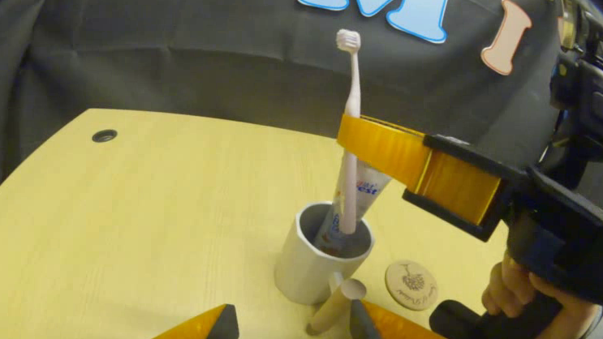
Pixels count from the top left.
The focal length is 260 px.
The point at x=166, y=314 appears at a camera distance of 20.2 cm.
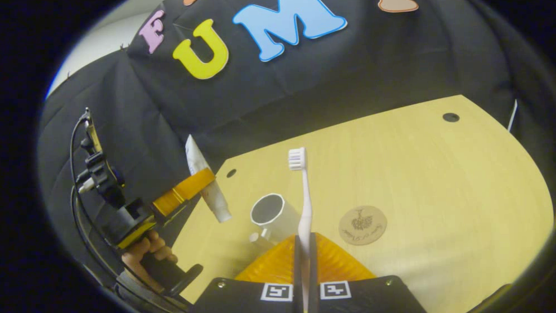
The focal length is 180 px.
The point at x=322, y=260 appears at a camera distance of 9.6 cm.
